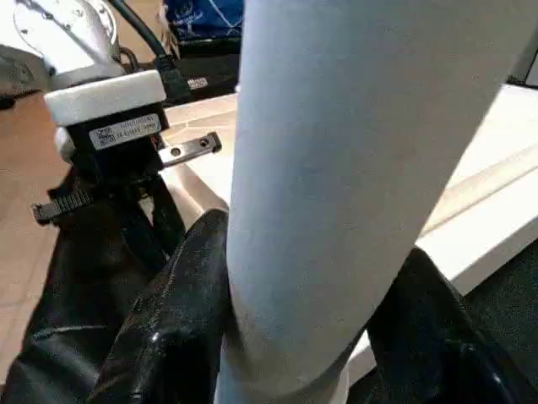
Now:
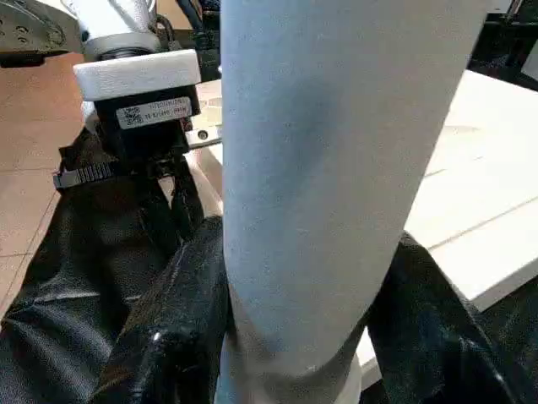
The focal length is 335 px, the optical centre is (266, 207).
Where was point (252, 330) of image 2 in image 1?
on the gripper
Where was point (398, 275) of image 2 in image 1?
on the gripper
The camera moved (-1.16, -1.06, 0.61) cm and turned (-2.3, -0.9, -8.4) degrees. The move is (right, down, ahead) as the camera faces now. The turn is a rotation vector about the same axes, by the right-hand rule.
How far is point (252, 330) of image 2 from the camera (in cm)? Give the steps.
Same point in image 1: it moves with the camera, so can't triangulate
Depth by eye ~ 7.3 cm
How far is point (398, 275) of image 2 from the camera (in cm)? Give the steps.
Same point in image 1: it moves with the camera, so can't triangulate
Depth by eye ~ 7.0 cm
